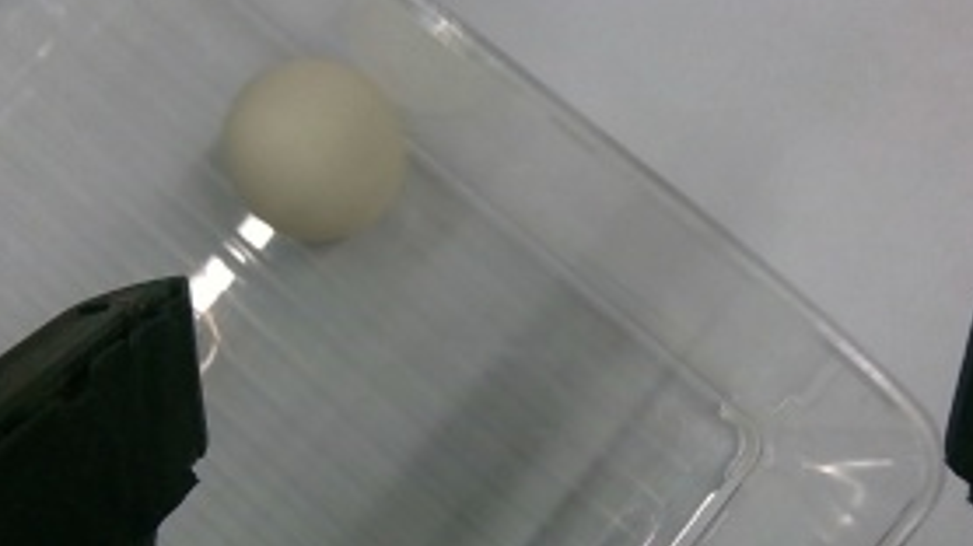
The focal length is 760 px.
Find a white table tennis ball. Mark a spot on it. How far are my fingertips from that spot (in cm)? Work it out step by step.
Where the fingertips would meet: pixel (568, 331), depth ≈ 11.4 cm
White table tennis ball: pixel (316, 141), depth ≈ 18.9 cm
Forward = object depth - fingertip depth = 18.9 - 11.4 = 7.5 cm
Right of the fingertips ≈ -5.6 cm
Down from the fingertips ≈ -4.2 cm
Distance = √(forward² + right² + down²) = √(7.5² + (-5.6)² + (-4.2)²) = 10.3 cm
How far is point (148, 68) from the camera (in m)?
0.197
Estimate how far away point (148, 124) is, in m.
0.195
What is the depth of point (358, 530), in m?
0.183
